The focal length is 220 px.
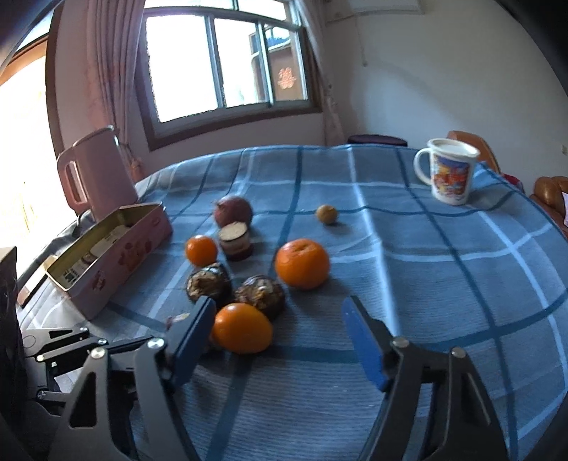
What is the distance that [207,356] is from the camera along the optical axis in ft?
0.46

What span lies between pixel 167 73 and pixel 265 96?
0.93 metres

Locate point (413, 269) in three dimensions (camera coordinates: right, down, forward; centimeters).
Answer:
(13.4, 2.6, 18.2)

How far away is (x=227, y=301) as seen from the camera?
0.592 ft

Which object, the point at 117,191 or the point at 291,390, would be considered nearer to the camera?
the point at 291,390

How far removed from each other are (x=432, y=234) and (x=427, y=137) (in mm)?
2330

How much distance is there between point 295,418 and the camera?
0.10 meters

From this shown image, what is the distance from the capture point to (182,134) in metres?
1.13

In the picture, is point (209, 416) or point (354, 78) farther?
point (354, 78)

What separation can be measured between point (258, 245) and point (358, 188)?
0.21 m

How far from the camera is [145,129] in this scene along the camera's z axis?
3.090ft

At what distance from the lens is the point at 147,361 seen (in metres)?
0.06

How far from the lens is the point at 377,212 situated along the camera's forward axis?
272mm

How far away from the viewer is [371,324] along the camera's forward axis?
8.5 cm

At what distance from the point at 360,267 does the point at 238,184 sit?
0.30 m

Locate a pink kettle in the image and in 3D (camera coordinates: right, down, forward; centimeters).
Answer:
[96,174], at (-41.8, -15.8, 35.3)

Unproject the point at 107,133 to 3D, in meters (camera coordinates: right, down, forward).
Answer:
(-0.395, -0.255, 0.340)

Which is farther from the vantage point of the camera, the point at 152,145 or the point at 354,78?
the point at 354,78
